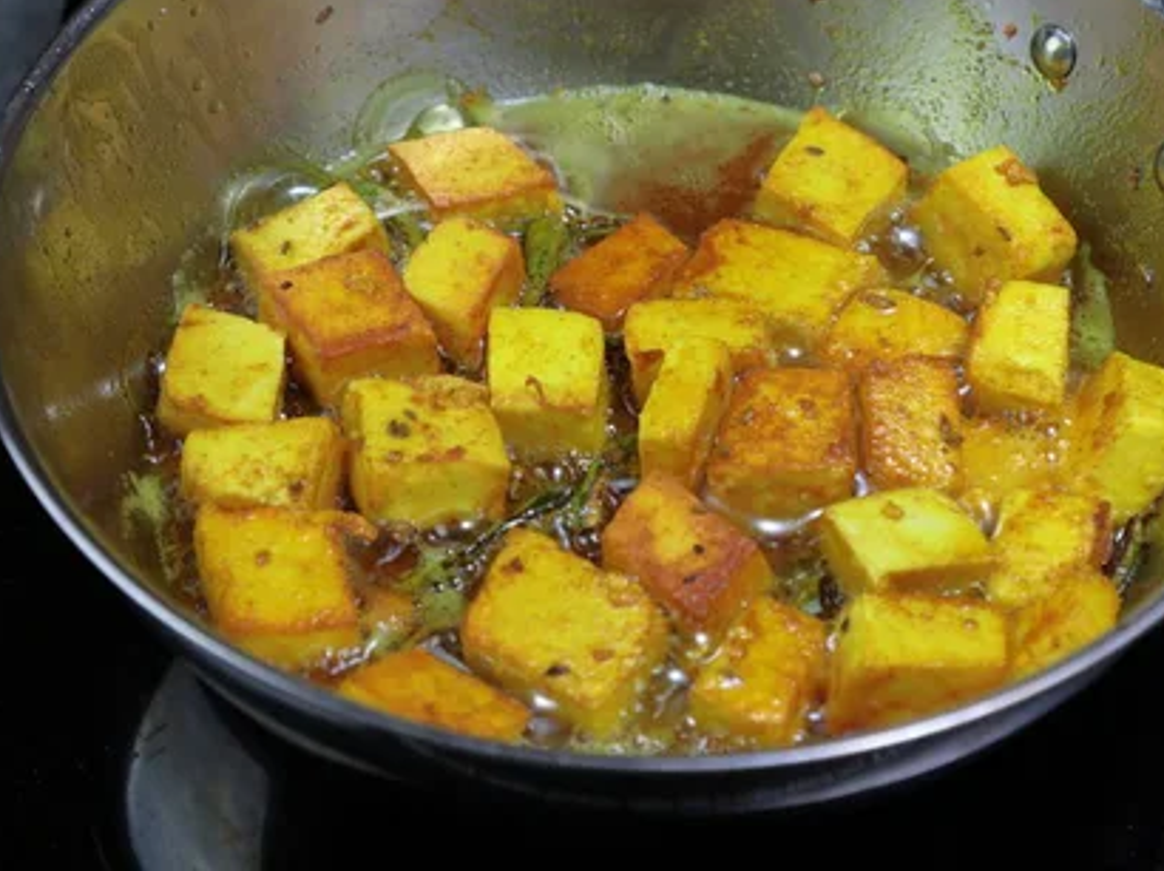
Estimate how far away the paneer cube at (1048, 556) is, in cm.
57.3
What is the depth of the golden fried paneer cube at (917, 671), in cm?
53.5
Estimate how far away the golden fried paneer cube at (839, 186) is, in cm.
65.4
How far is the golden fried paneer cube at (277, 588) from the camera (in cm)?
55.2
